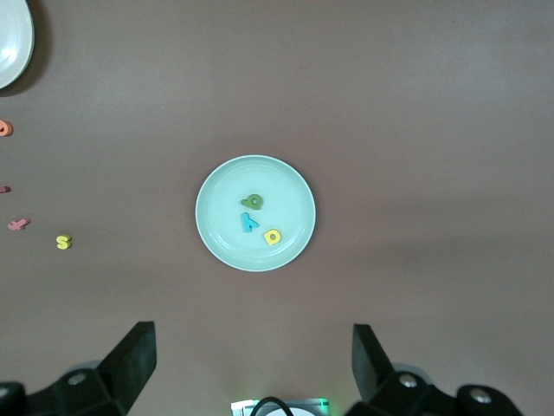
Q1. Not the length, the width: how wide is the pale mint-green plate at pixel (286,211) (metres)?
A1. It measures about 0.199 metres.

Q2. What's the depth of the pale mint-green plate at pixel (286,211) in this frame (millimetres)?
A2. 573 millimetres, roughly.

